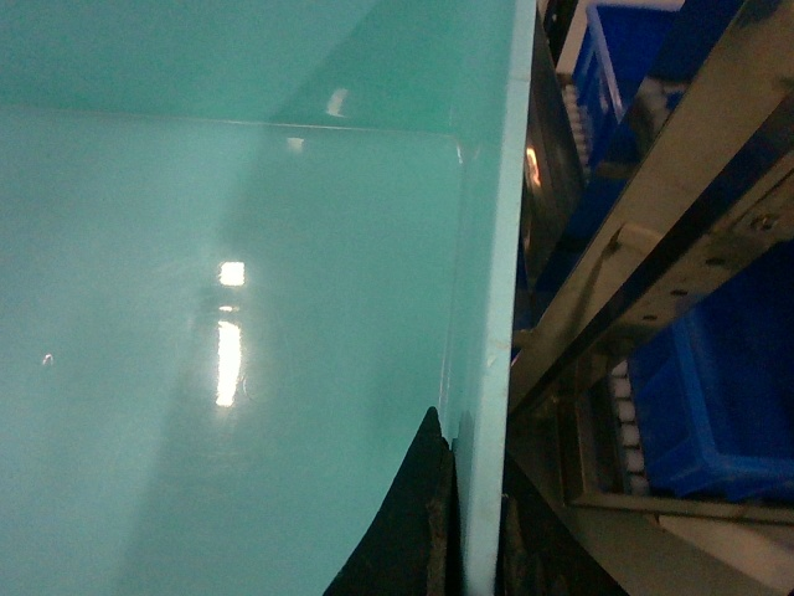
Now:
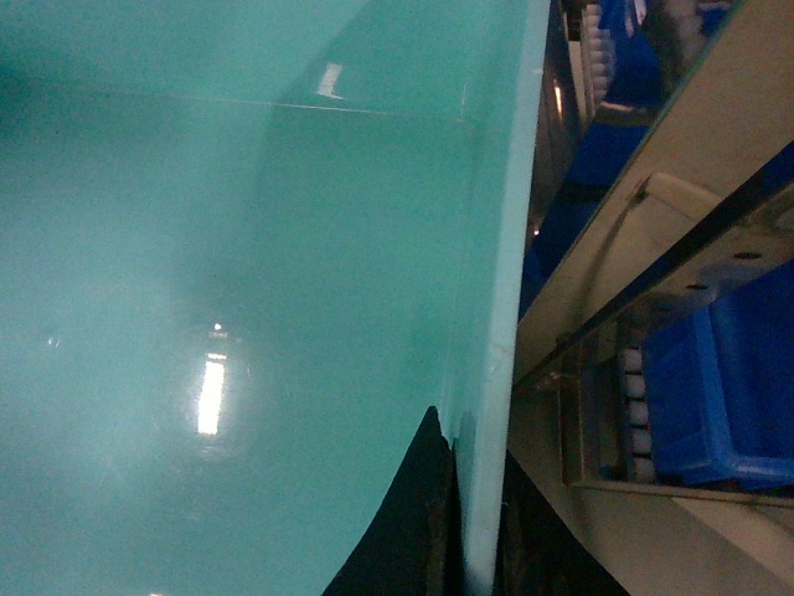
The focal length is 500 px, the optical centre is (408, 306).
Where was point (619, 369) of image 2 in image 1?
[611, 395]
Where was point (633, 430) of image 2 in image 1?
[626, 450]
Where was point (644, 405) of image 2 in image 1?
[635, 427]
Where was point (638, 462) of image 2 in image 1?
[633, 479]
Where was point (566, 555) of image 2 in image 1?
on the gripper
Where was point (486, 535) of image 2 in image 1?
on the gripper
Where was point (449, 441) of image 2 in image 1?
on the gripper
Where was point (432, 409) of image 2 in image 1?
on the gripper
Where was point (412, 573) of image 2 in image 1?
on the gripper
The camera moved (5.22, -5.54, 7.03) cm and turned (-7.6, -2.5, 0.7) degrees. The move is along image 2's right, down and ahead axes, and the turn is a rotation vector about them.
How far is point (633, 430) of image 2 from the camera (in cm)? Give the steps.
Match in image 1: (626, 450)
Lens distortion: small
Corrected for the turn = (626, 450) rotated by (7.6, 2.5, -0.7) degrees = (647, 380)
Disparity in y = 380 − 430 = -50 px
Pixels from centre = 380 − 306 = 74 px
Depth = (focal length × move down − pixels from centre × move ahead) ÷ disparity = (500 × (-5.54) − 74 × 7.03) ÷ (-50) = (-2770 − 520.22) ÷ (-50) = -3290.22 ÷ (-50) = 65.8 cm
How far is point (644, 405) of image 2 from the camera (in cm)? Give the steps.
Match in image 1: (635, 427)
Lens distortion: small
Corrected for the turn = (635, 427) rotated by (7.6, 2.5, -0.7) degrees = (657, 357)
Disparity in y = 357 − 405 = -48 px
Pixels from centre = 357 − 306 = 51 px
Depth = (focal length × move down − pixels from centre × move ahead) ÷ disparity = (500 × (-5.54) − 51 × 7.03) ÷ (-48) = (-2770 − 358.53) ÷ (-48) = -3128.53 ÷ (-48) = 65.2 cm
